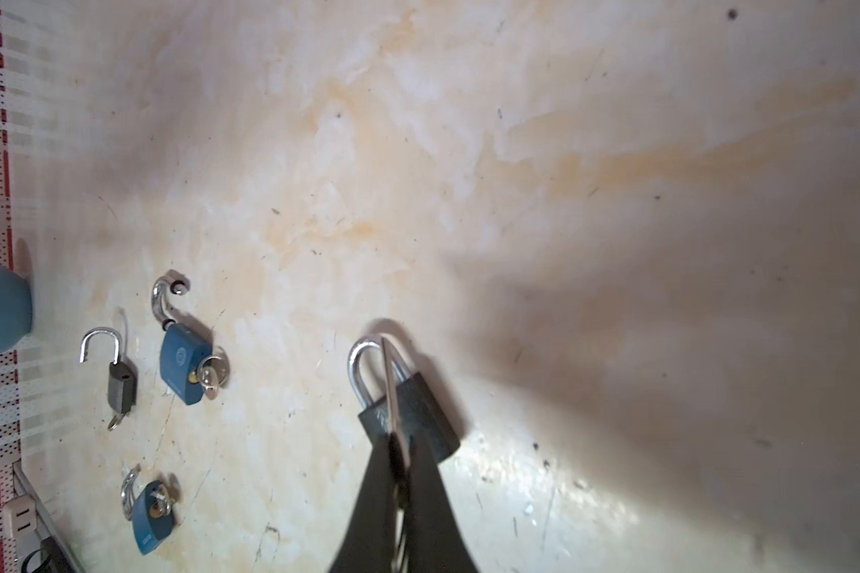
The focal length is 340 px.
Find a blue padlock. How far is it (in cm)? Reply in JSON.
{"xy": [187, 375], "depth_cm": 20.4}
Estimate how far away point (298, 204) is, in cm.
16.5
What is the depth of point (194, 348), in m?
0.204
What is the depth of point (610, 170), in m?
0.096
